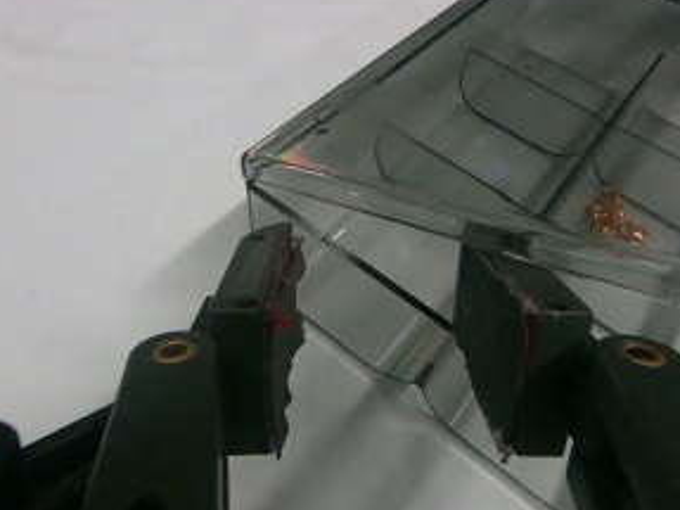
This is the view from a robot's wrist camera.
distance from camera to the spot at pixel (x=555, y=466)? I need it in m. Leave out the unit.
0.137
distance from camera to the spot at pixel (x=401, y=364)? I need it in m. Leave out the unit.
0.149
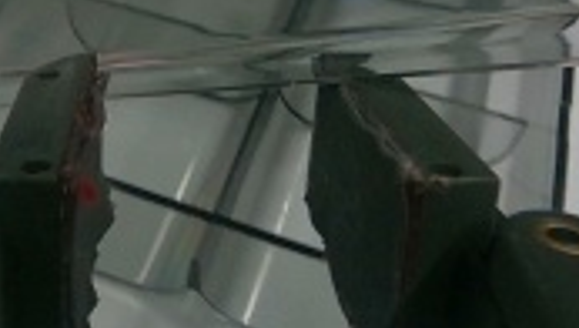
distance from camera to the spot at pixel (x=65, y=142)? I need it in m. Leave out the unit.
0.080
distance from camera to the spot at pixel (x=476, y=105)? I need it in m. Leave out the unit.
0.207
